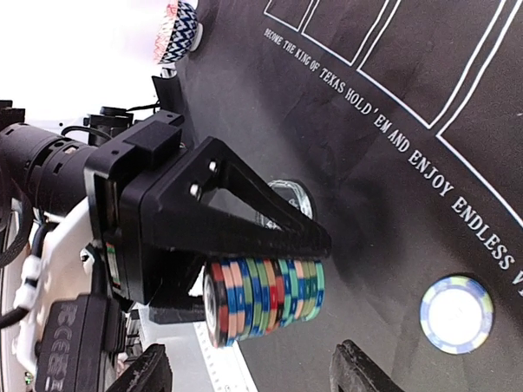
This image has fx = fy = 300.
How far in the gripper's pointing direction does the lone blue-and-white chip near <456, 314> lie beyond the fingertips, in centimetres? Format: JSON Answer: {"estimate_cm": 1.6}
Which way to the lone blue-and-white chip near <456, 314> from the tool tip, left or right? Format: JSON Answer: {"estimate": "right"}
